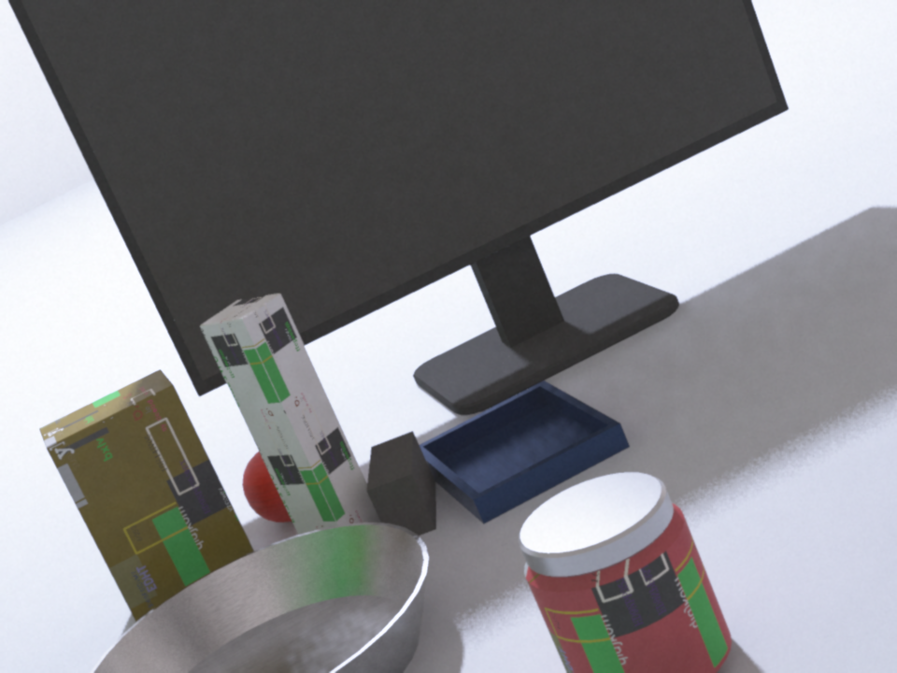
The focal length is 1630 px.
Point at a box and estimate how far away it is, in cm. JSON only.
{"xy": [289, 414], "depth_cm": 114.4}
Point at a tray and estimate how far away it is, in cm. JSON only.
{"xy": [520, 450], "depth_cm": 123.8}
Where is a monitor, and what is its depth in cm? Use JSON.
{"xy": [392, 154], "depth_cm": 137.6}
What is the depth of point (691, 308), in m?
1.387
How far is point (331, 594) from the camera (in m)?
1.121
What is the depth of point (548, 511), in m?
0.871
